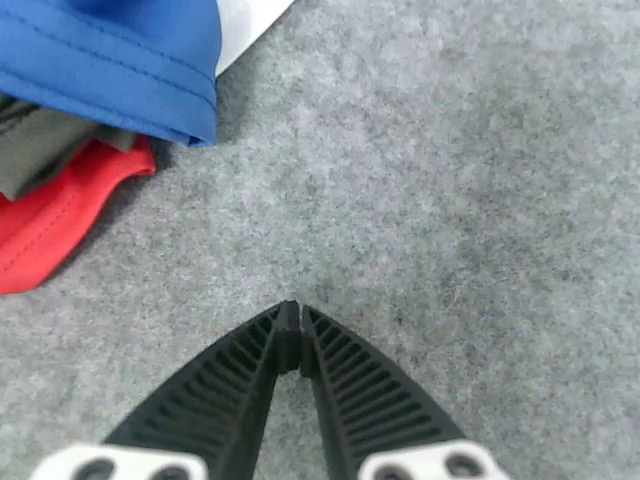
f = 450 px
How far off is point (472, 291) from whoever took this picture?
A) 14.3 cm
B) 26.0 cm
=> A
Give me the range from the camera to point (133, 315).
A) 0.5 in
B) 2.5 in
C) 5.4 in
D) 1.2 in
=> C
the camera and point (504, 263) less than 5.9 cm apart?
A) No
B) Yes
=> A
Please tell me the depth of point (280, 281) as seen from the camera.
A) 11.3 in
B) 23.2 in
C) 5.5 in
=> C
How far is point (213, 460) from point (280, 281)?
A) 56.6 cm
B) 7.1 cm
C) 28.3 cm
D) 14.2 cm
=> B
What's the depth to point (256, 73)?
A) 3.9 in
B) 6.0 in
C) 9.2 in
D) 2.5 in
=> B
